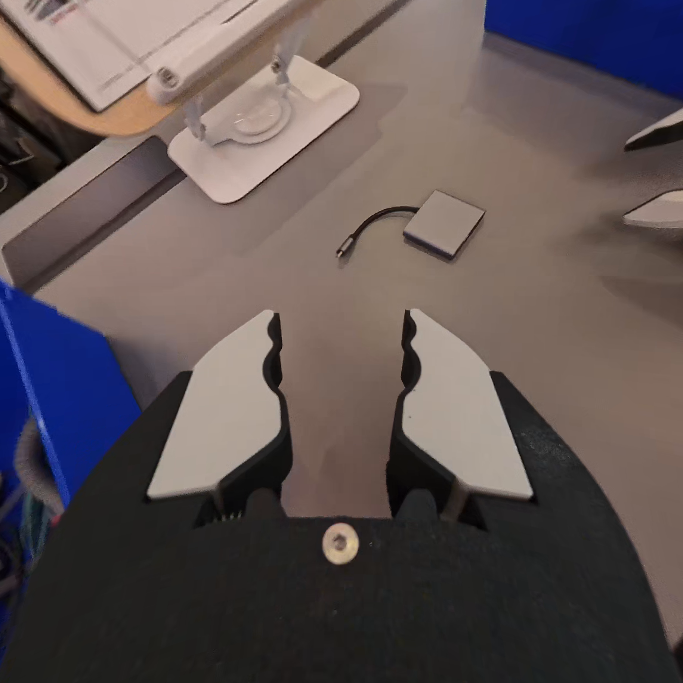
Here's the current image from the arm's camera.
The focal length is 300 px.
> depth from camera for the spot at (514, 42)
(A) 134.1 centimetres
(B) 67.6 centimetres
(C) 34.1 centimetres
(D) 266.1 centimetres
(C)
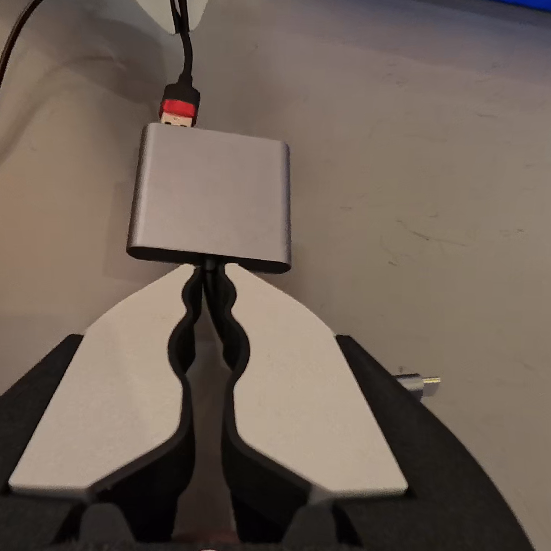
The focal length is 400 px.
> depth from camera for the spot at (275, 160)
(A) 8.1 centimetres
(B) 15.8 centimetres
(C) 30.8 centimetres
(B)
